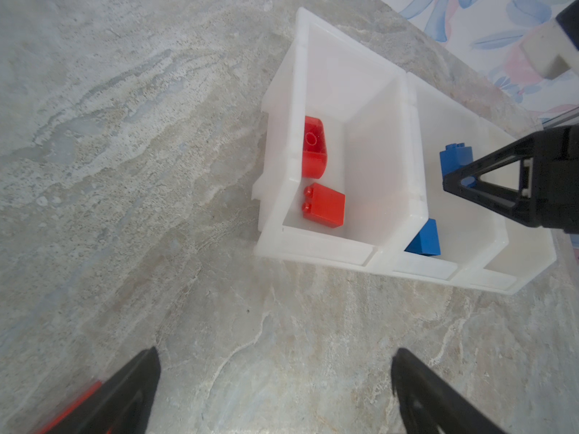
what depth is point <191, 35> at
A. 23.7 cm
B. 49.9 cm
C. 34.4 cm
A
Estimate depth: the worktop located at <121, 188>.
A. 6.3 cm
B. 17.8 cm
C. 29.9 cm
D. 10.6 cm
B
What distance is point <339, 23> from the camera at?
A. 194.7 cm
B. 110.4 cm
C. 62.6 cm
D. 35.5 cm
D
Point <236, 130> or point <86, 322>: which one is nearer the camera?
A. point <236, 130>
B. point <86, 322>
B
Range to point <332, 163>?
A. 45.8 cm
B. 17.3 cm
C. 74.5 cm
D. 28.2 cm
D
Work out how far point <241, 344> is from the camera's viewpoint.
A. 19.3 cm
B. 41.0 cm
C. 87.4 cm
A
